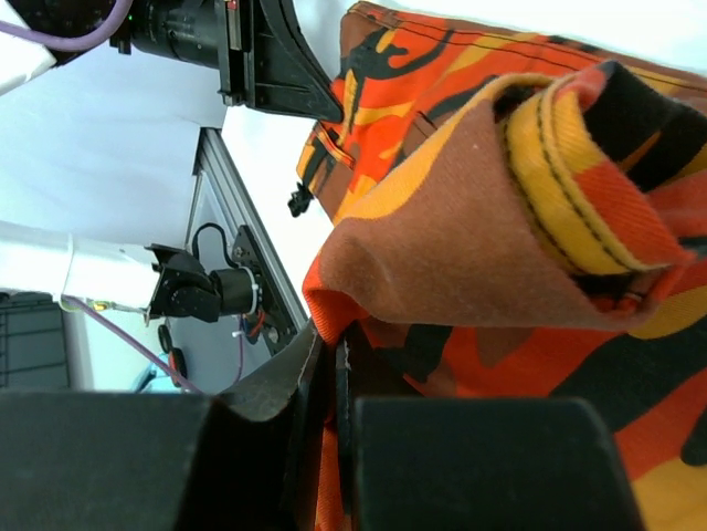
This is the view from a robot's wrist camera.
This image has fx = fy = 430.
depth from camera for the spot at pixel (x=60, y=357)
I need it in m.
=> approximately 2.364 meters
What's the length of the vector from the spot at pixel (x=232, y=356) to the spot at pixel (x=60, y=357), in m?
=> approximately 2.207 meters
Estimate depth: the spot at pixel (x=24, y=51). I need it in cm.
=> approximately 32.9 centimeters
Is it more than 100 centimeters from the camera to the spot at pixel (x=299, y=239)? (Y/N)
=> N
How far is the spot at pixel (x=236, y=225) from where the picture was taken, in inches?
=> approximately 26.3 inches
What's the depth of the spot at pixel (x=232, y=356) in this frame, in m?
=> approximately 0.708 meters
